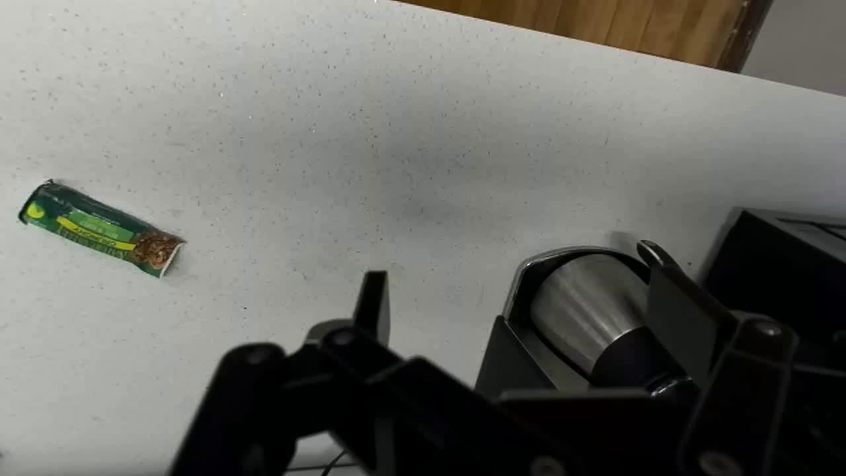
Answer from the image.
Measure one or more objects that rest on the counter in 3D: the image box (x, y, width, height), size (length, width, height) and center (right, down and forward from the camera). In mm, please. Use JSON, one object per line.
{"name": "green granola bar wrapper", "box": [19, 180, 165, 98], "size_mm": [126, 47, 27], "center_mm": [-303, -10, 467]}

